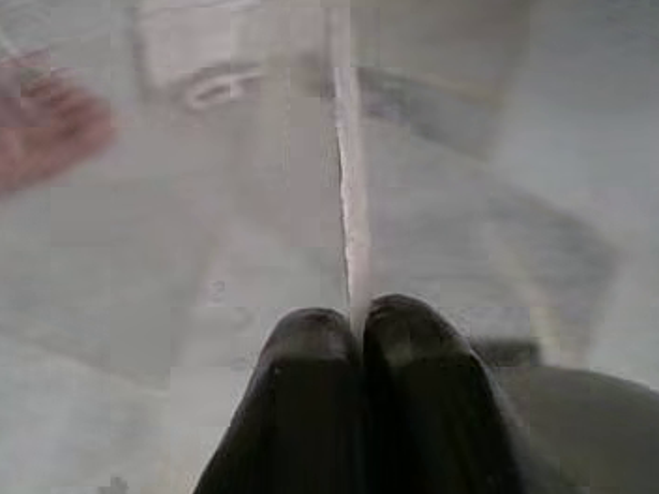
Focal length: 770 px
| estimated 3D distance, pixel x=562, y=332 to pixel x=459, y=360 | 23.0 in. |
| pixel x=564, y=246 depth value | 24.8 in. |
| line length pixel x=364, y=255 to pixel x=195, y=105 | 3.1 in. |
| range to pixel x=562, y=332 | 24.7 in. |
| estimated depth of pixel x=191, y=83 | 6.5 in. |
